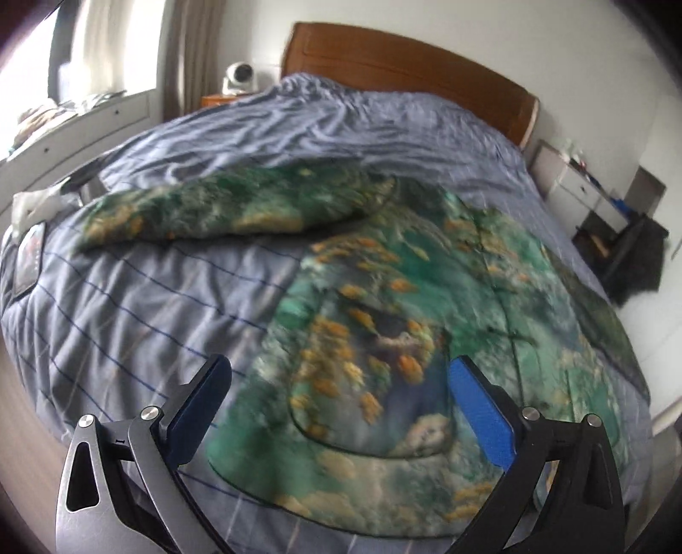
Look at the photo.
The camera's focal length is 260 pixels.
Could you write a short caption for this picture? A green and orange patterned garment lies spread out on a bed as a robot gripper reaches toward it.
Tell me which of pixel (438, 212) and the jacket at (408, 323) sits nearer to the lens. Tell me briefly. Looks like the jacket at (408, 323).
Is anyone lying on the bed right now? No, there is nobody on the bed.
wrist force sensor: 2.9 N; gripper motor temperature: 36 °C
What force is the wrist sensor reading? 2.9 N
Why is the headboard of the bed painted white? It's actually brown.
